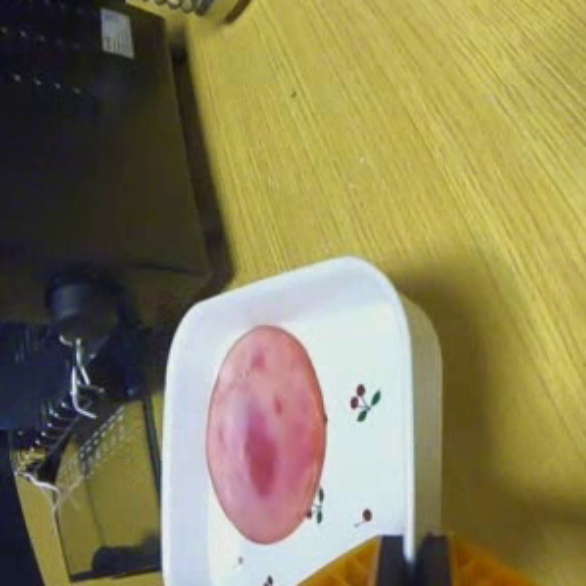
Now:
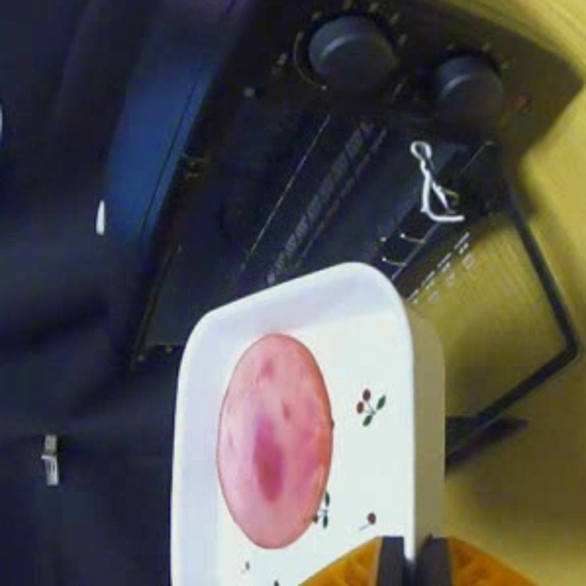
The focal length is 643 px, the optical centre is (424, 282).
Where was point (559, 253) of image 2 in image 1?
hidden
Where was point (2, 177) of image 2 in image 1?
out of view
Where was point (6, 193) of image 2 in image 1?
out of view
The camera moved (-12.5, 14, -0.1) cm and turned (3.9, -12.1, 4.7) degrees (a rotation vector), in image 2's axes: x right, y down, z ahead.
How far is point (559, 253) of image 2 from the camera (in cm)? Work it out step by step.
Match in image 1: hidden, so can't triangulate
Estimated depth ~ 35.5 cm
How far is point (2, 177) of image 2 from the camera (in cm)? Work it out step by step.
Match in image 1: out of view, so can't triangulate
Estimated depth ~ 72.1 cm
